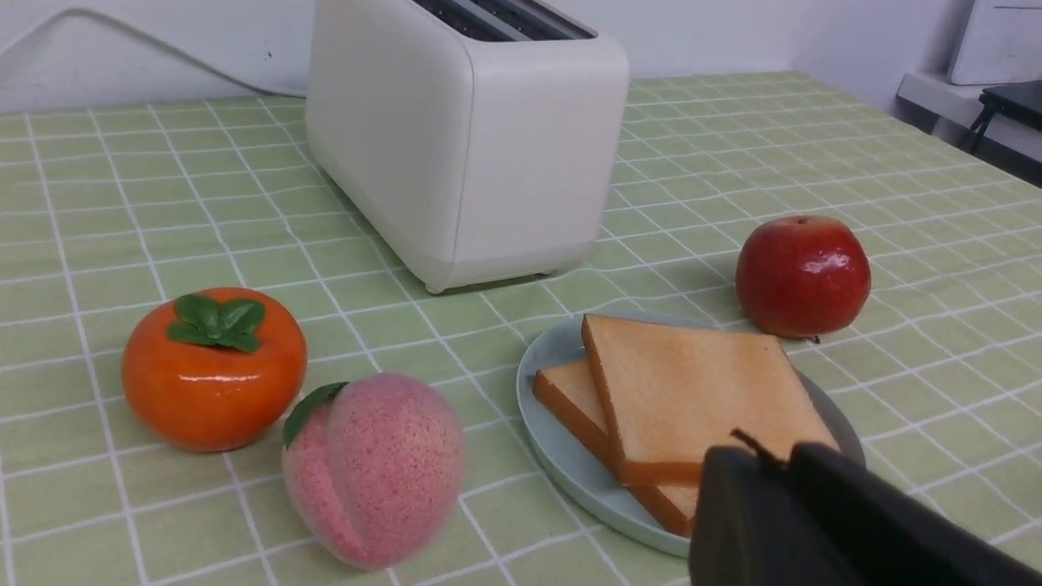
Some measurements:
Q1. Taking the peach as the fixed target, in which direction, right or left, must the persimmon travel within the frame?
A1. right

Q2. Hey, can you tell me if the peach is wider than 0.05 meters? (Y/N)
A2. Y

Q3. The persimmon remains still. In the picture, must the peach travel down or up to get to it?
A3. up

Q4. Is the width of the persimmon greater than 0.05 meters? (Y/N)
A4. Y

